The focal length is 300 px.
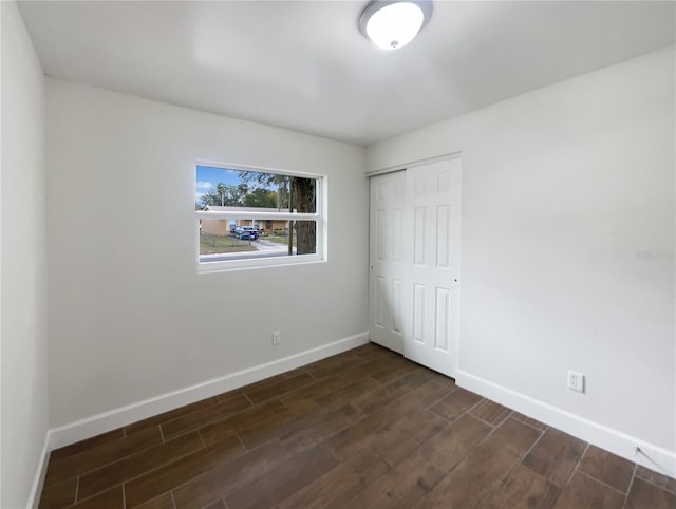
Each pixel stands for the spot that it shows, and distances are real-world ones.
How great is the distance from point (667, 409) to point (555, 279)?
870 mm

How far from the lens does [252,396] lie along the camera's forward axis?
2.50 m

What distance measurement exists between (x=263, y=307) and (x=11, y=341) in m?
1.71

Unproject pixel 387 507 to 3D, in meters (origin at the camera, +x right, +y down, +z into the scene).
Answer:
(0.24, 1.25, 1.50)

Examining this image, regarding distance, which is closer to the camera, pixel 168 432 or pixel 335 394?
pixel 168 432

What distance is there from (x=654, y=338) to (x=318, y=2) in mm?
2483

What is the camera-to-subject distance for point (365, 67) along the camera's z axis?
1.79 metres

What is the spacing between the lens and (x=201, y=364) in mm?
2467

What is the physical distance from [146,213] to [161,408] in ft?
4.74

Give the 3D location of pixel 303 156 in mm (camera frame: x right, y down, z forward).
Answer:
(-337, -960, 2990)

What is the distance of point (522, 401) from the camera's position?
227cm

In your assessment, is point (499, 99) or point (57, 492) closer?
point (57, 492)

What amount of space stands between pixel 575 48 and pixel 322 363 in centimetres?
301

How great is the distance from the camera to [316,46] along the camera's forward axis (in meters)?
1.60

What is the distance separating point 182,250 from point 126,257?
36cm

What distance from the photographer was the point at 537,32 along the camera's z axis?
1498 mm

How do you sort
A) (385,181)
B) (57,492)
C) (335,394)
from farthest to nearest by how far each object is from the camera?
1. (385,181)
2. (335,394)
3. (57,492)

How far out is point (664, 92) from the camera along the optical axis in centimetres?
167

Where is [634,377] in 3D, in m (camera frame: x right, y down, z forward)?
(1.76, 0.73, 1.80)

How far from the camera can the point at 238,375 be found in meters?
2.64

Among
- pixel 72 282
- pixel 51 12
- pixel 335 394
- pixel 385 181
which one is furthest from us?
pixel 385 181

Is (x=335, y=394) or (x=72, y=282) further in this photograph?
(x=335, y=394)

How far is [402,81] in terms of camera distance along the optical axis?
1979 mm
